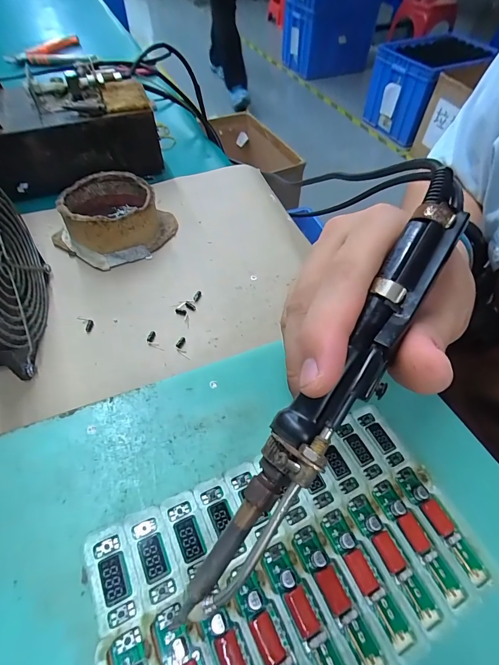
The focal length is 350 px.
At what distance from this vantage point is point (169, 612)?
142 millimetres

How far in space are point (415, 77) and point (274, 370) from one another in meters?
2.189

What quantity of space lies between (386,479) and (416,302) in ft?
0.347

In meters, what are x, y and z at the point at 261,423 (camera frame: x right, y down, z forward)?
(0.007, 0.051, 0.197)

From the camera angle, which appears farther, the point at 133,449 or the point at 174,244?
the point at 174,244

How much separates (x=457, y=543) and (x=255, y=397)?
0.125 metres

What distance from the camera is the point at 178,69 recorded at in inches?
16.20

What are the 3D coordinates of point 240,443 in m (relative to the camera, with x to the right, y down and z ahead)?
(-0.005, 0.060, 0.189)

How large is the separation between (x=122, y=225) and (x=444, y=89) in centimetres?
196.0

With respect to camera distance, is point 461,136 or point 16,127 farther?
point 16,127

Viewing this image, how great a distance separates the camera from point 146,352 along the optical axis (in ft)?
0.871

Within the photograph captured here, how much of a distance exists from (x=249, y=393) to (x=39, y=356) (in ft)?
0.563

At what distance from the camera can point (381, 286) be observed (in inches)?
5.51

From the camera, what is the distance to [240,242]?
34.3 cm

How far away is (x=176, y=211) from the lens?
36.8 centimetres

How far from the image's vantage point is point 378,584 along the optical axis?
0.517ft

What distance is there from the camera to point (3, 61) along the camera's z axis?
0.609m

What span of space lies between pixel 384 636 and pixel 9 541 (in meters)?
0.164

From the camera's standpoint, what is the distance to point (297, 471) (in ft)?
0.398

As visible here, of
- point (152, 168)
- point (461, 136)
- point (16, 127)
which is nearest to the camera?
point (461, 136)

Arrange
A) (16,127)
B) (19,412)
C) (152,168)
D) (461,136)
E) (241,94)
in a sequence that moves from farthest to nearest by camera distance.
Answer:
(241,94)
(152,168)
(16,127)
(461,136)
(19,412)

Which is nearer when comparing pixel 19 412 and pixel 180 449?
pixel 180 449

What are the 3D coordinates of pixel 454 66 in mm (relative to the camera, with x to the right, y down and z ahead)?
(988, -1280, 1677)
